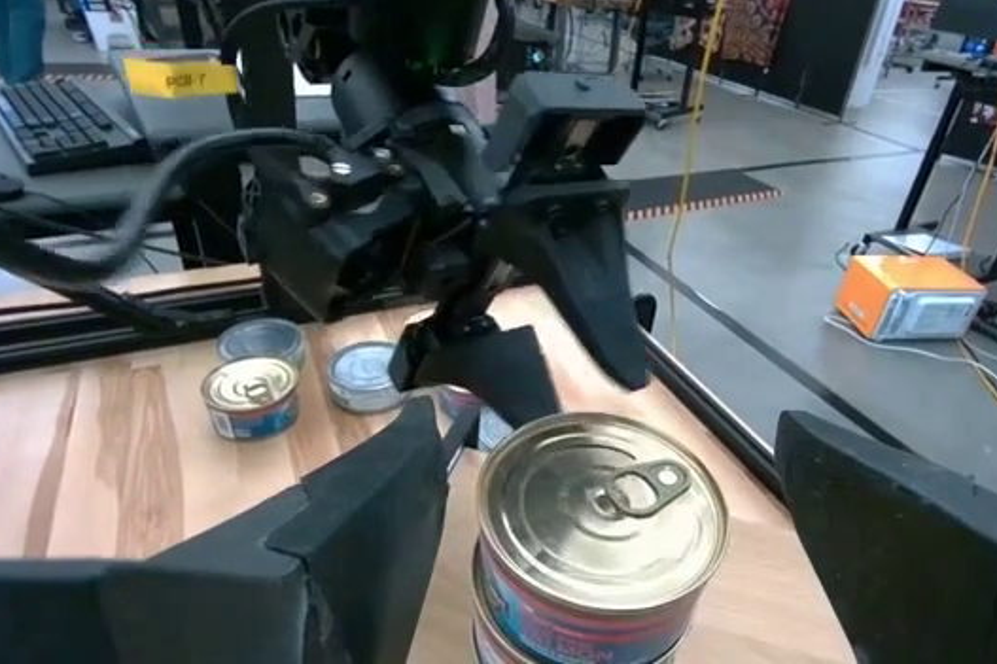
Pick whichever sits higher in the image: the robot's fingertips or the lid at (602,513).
The robot's fingertips.

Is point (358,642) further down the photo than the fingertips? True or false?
True.

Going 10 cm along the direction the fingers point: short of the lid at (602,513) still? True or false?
False.

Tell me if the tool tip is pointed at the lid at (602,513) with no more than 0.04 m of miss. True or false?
False.

